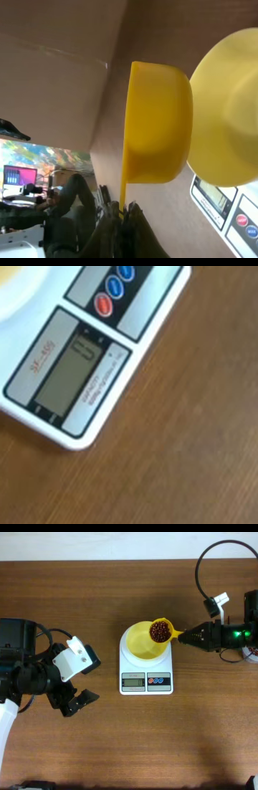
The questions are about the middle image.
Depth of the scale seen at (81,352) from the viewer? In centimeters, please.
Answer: 33.3 cm
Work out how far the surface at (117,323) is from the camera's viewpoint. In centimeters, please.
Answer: 34.2 cm
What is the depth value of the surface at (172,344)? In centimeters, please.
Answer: 36.1 cm
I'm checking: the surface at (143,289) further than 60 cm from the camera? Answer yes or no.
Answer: no
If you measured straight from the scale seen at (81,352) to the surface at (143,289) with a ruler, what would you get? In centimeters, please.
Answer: 6.0 cm
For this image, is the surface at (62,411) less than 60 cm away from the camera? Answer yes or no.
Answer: yes
